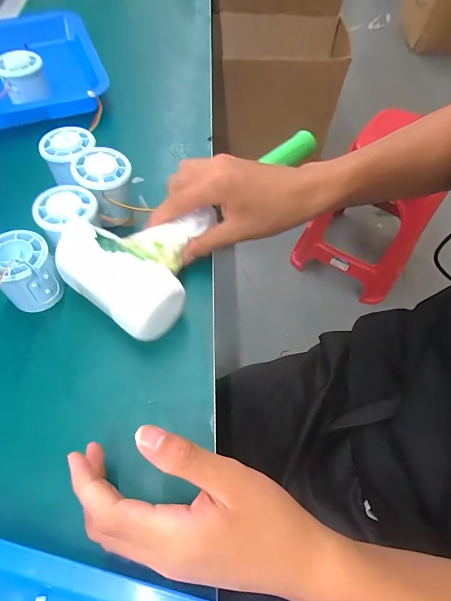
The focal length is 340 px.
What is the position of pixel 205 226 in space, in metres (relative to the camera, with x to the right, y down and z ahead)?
(-0.020, -0.067, 0.329)

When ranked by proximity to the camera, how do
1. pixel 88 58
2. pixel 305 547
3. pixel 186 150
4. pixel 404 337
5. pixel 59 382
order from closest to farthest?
pixel 305 547 < pixel 59 382 < pixel 404 337 < pixel 186 150 < pixel 88 58

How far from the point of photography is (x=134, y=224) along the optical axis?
34.0cm

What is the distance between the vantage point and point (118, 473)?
0.766ft

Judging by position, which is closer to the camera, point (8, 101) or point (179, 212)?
point (179, 212)

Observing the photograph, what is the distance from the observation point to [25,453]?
0.766 ft

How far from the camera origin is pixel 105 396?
0.266 metres

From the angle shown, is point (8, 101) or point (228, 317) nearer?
point (8, 101)

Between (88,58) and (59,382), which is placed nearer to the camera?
(59,382)

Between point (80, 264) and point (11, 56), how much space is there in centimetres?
36.4

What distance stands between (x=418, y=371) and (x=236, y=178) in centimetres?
26.4

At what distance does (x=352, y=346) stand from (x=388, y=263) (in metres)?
0.843

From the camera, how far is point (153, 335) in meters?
0.286

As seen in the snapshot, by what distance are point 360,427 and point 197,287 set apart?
9.54 inches

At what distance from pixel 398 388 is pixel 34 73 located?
1.890 feet

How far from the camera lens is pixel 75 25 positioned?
22.51 inches

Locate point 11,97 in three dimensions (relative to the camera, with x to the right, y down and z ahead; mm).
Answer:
(-275, -256, 448)

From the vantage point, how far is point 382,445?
35.8 cm

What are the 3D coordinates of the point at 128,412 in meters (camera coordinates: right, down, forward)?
(-0.080, 0.092, 0.262)

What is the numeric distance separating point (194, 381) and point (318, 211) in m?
0.188

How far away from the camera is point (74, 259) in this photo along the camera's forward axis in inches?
11.05

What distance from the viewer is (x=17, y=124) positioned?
0.458m

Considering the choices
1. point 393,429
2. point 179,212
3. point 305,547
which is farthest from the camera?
point 393,429
